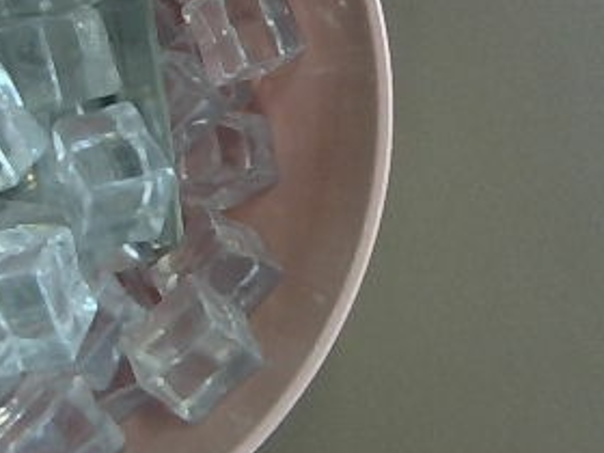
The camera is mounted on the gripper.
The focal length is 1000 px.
<question>Give me the depth of the point at <136, 158>.</question>
<answer>0.21 meters</answer>
<question>Seen from the camera, which is farther off, the point at <136, 328> or the point at <229, 214>?</question>
<answer>The point at <229, 214></answer>
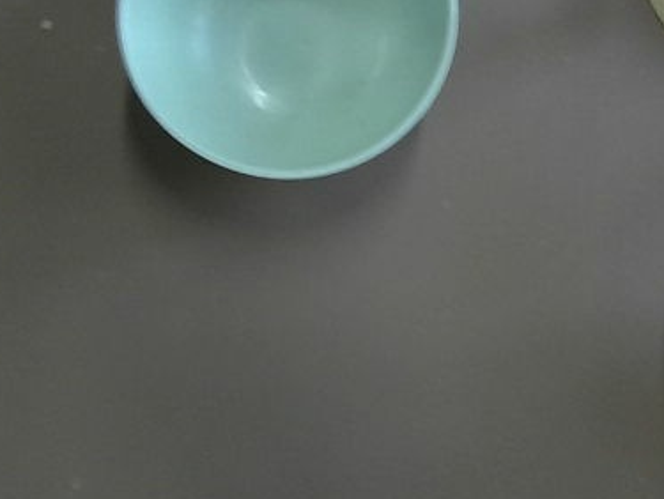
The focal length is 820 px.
<question>Give me the depth of the point at <15, 163>.</question>
<answer>0.38 meters</answer>
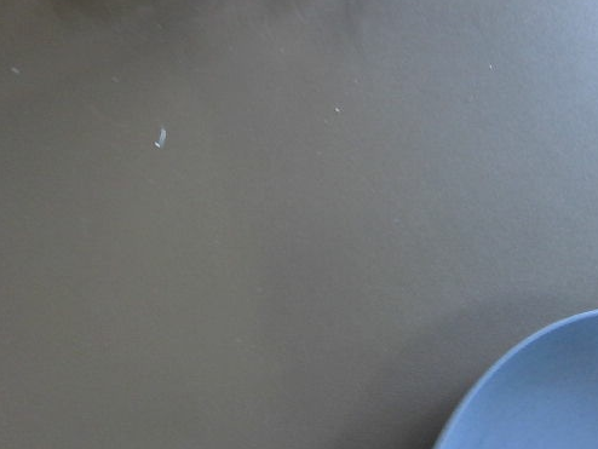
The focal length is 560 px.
<question>Give me the depth of the point at <415, 150>.</question>
<answer>0.28 meters</answer>
